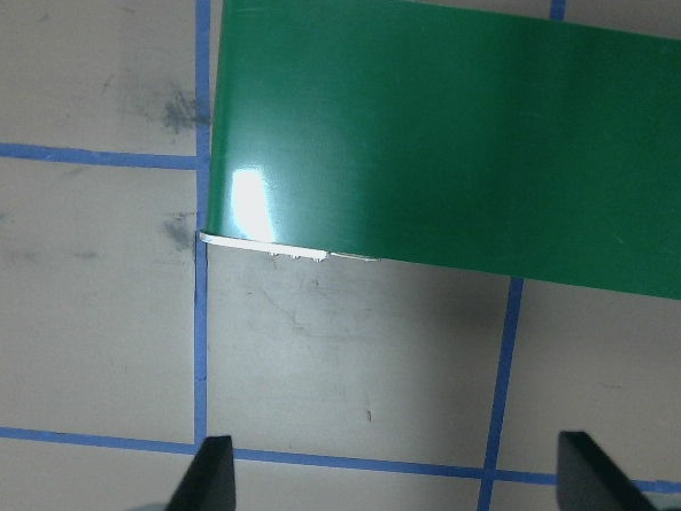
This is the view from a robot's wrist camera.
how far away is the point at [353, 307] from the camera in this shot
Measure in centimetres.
41.2 cm
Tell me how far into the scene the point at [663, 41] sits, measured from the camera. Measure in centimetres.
30.5 cm
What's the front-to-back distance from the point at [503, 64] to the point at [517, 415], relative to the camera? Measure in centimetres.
11.8 cm
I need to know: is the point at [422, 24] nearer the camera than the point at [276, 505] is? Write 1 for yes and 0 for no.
1
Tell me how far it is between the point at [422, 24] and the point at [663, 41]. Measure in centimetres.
14.2 cm
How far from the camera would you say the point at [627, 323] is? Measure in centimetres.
40.4 cm
